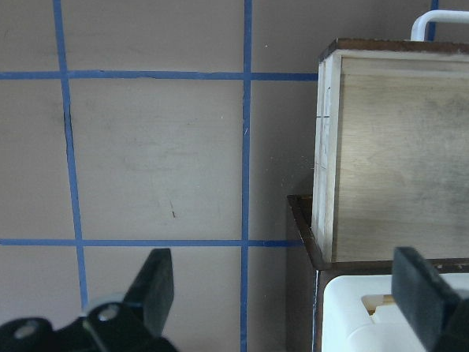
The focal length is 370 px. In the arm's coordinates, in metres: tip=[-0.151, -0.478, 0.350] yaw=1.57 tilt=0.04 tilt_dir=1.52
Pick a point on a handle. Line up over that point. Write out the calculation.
Handle: at (436, 16)
Going straight down, the gripper lands at: (260, 136)
Gap right in the picture ≈ 0.158 m
Gap up in the picture ≈ 0.129 m
Picture right, in the arm's axes = (cos(yaw), sin(yaw)) = (cos(1.57), sin(1.57)) = (0.001, 1.000)
Picture up, in the arm's axes = (-sin(yaw), cos(yaw)) = (-1.000, 0.001)
Move = gap right × picture right + gap up × picture up = 0.158 × (0.001, 1.000) + 0.129 × (-1.000, 0.001) = (-0.129, 0.158) m
Target = tip + move = (-0.151, -0.478) + (-0.129, 0.158) = (-0.280, -0.320) m
Distance to move = √((-0.129)² + 0.158²) = 0.204 m
Lined up before moving (within 0.02 m)? 0.204 ≥ 0.02, so no
